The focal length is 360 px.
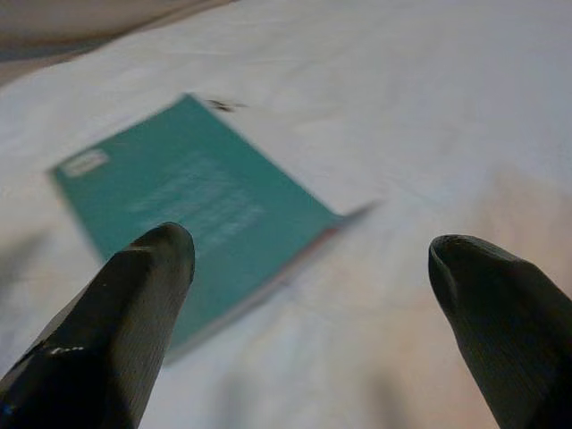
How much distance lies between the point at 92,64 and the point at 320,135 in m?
0.329

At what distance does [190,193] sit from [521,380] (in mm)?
261

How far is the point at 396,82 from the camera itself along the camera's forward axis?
43.9 centimetres

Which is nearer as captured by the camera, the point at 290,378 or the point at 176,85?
the point at 290,378

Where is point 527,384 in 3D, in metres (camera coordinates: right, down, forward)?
(0.044, 0.031, 0.065)

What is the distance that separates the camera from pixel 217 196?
11.50 inches

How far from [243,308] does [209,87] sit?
288 millimetres

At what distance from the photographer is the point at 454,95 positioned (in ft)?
1.389

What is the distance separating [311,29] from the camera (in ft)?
1.790

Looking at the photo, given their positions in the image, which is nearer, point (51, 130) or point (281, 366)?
point (281, 366)

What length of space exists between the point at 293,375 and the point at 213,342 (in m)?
0.053

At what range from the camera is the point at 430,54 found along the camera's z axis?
0.494m

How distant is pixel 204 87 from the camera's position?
423mm

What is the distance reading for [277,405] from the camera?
197mm

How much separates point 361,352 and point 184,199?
0.572 feet

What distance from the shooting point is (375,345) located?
0.715ft

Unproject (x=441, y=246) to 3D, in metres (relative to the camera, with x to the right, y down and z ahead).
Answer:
(0.042, 0.009, 0.096)

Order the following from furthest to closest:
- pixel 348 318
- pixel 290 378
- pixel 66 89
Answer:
pixel 66 89
pixel 348 318
pixel 290 378

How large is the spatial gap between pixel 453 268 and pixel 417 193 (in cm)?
23.2

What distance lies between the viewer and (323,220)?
0.915ft

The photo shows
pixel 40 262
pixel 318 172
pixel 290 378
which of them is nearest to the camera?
pixel 290 378

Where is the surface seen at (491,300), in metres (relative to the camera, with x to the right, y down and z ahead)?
(0.043, 0.019, 0.074)

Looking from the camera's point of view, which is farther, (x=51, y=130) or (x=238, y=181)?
(x=51, y=130)
